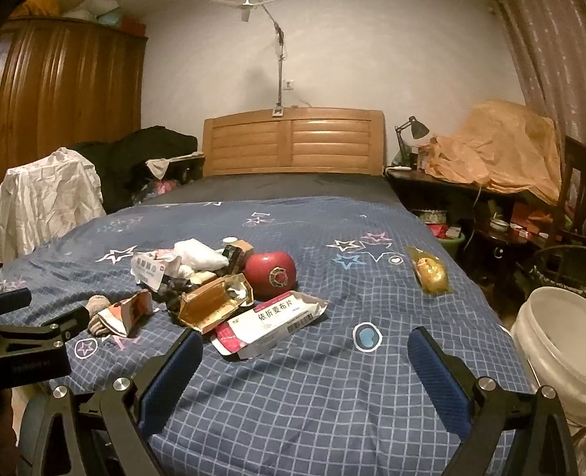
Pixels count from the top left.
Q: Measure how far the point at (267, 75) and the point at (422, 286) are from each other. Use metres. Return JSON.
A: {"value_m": 2.099}
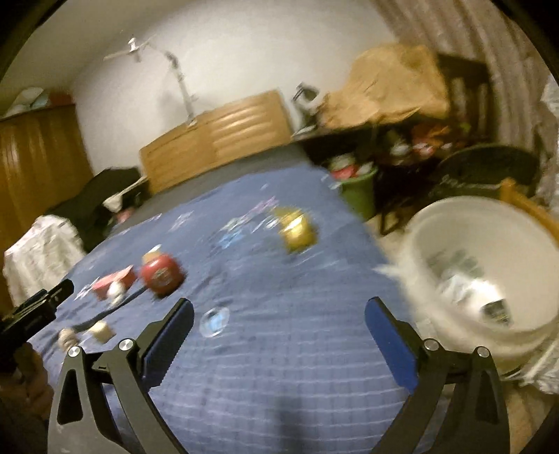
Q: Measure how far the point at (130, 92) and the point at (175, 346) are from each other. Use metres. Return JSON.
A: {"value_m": 2.583}
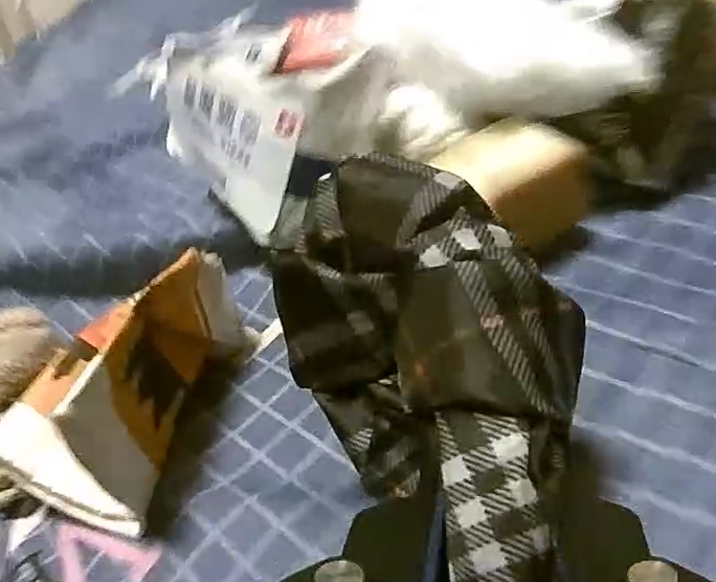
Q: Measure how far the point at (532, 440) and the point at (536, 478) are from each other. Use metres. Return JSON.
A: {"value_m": 0.006}
